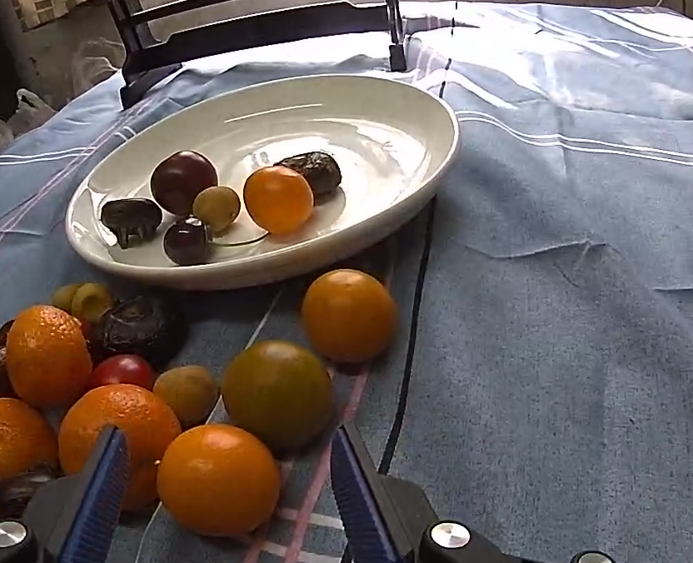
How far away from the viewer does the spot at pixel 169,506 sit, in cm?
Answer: 14.4 cm
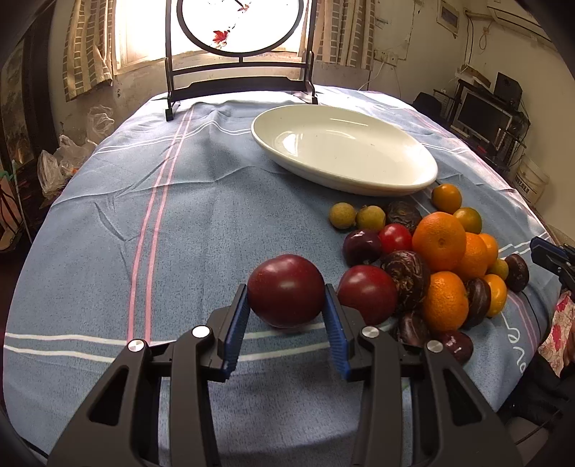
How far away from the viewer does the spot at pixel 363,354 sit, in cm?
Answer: 6.8 cm
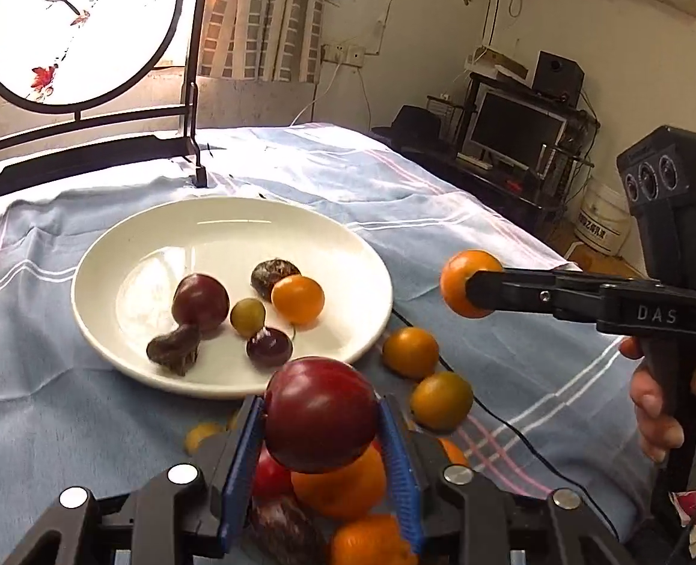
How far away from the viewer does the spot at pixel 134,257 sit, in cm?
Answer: 29.4 cm
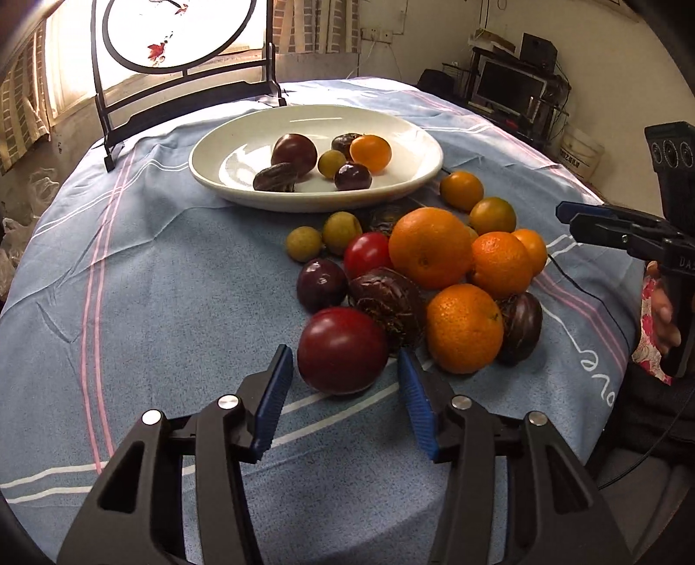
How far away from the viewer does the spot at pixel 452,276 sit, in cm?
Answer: 12.2 cm
